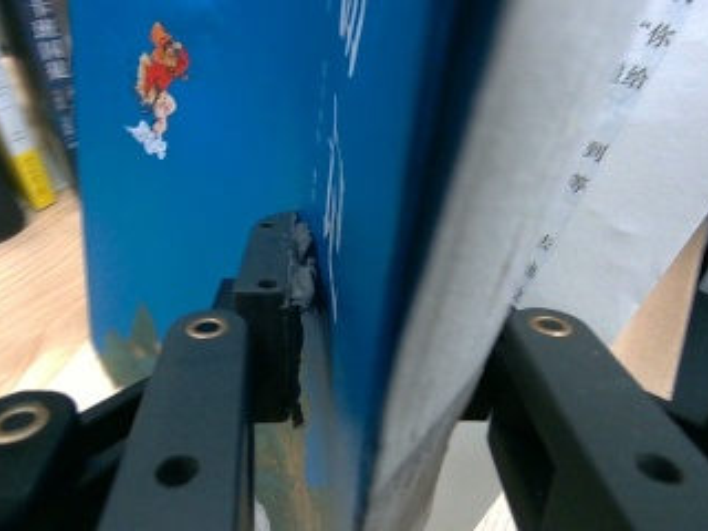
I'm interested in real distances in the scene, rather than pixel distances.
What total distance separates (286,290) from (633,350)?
222 millimetres

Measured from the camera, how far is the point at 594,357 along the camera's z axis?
7.0cm

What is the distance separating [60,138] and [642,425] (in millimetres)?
293

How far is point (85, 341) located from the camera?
221 millimetres

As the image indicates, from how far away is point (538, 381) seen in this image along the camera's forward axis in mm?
64

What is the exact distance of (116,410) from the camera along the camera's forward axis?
6.7cm

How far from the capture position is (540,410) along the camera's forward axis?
0.062m

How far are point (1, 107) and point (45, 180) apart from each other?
51 mm

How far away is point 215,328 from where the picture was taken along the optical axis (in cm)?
7.5

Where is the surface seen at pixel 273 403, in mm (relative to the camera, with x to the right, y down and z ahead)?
(-14, 24, 82)

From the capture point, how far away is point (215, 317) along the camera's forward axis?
7.6cm

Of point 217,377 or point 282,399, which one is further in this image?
point 282,399

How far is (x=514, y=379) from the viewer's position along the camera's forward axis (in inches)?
2.80

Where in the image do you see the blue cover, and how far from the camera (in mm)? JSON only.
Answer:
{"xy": [217, 167], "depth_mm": 142}

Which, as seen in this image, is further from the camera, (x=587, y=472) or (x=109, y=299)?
(x=109, y=299)

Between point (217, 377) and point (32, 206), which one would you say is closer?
point (217, 377)

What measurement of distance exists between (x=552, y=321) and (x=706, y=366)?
325 mm

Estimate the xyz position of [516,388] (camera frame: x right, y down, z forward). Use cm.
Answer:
(2.3, 1.8, 7.2)
